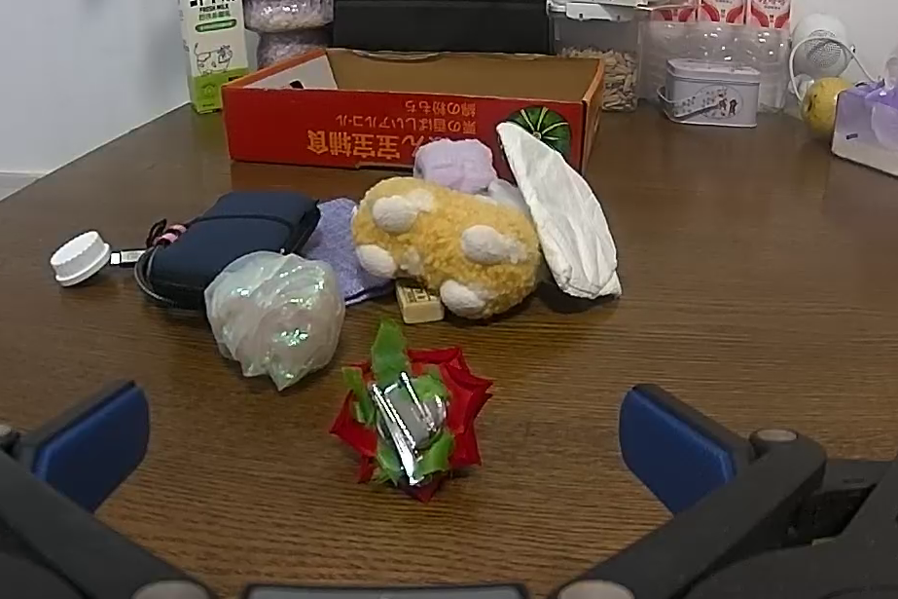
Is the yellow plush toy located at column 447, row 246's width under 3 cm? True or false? False.
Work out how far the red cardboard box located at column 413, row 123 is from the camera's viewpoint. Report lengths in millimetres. That's 587 mm.
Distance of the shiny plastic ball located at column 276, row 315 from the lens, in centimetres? Approximately 31.2 cm.
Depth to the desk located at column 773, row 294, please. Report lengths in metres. 0.387 m, roughly.
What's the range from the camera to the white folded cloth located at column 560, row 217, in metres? 0.390 m.
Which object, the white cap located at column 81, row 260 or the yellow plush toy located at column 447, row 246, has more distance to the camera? It's the white cap.
